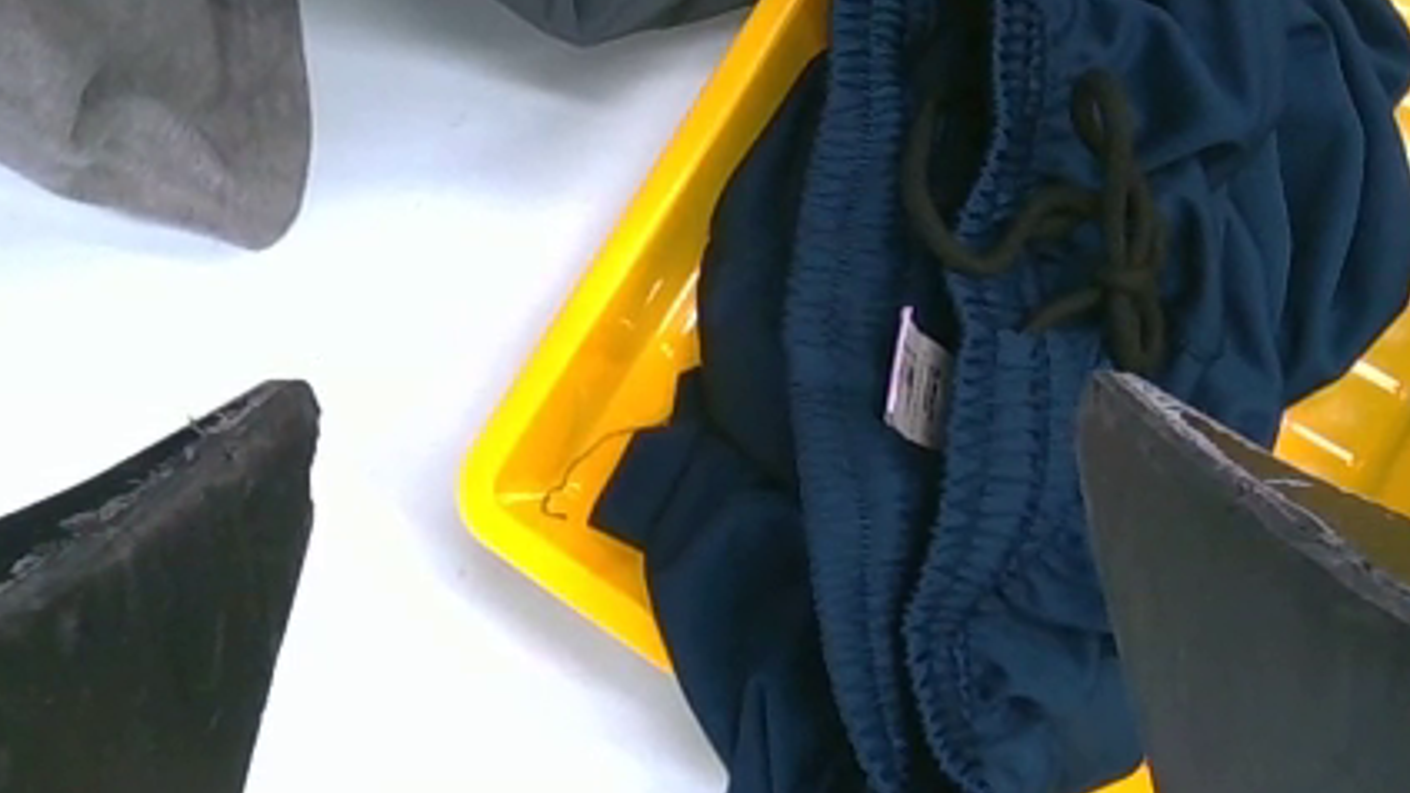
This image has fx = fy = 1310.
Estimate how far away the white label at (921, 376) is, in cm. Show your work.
Actual span ≈ 2.8 cm
Endpoints: (910, 441), (929, 336)
Span in the image = √((929 - 910)² + (441 - 336)²) = 107 px
Depth = focal length × actual span / span in the image = 1310 × 2.8 / 107 = 34.3 cm
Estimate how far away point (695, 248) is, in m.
0.42
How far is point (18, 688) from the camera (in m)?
0.09
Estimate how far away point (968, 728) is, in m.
0.32
